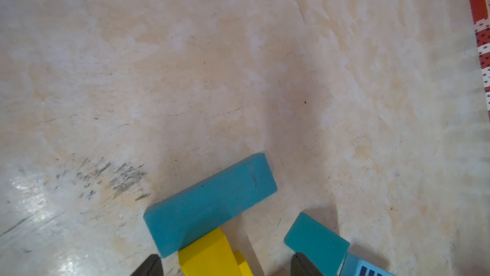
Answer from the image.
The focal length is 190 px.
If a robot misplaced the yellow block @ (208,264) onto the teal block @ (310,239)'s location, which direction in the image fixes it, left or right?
left

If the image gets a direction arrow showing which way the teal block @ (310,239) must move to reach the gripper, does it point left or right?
left

